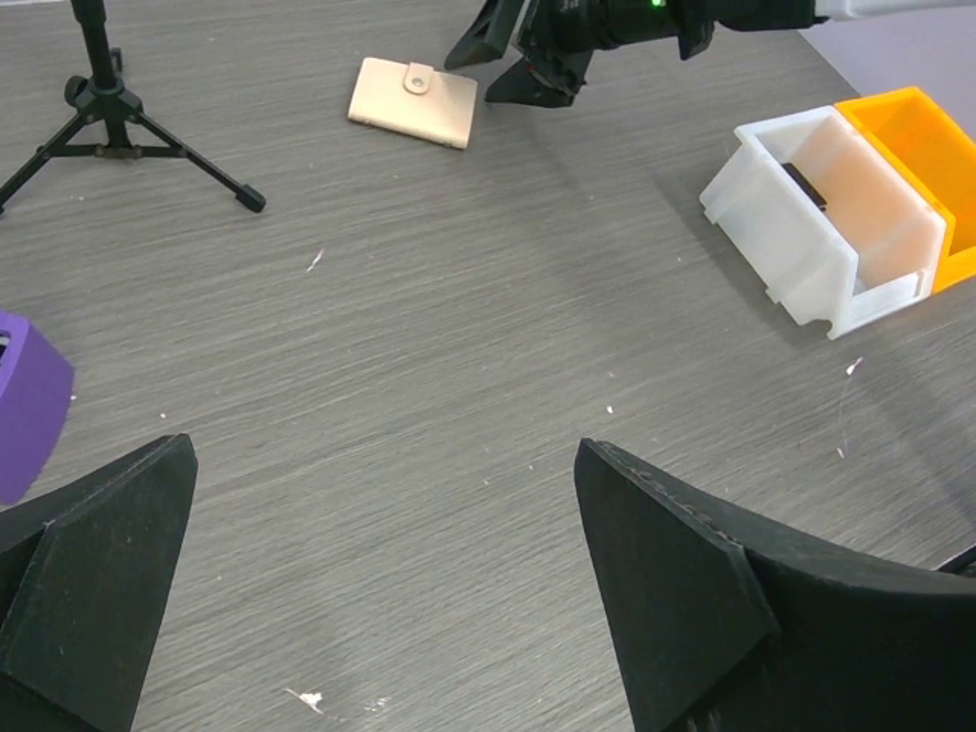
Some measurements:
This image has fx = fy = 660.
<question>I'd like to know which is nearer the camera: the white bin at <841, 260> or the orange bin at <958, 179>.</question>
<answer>white bin</answer>
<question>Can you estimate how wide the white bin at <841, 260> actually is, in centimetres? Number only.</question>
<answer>19.5</answer>
